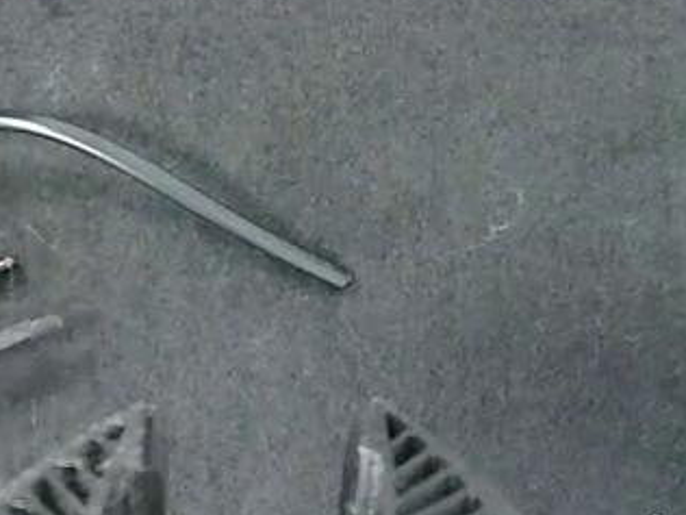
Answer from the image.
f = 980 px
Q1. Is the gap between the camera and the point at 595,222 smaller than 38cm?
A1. yes

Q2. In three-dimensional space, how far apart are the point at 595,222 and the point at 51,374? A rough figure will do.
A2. Looks like 12cm.

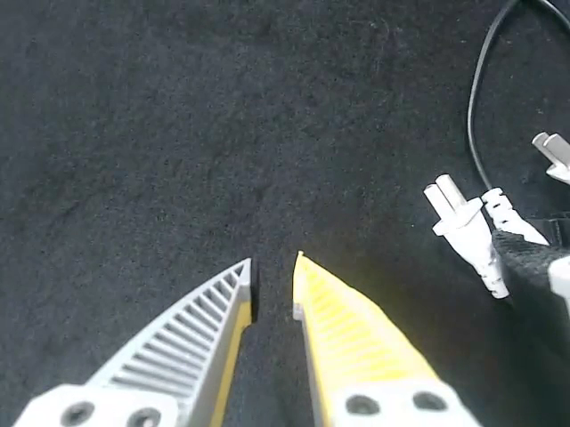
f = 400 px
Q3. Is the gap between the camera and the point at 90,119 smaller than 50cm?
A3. yes

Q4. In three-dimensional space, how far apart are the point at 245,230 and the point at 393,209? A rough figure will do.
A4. Looks like 7cm.

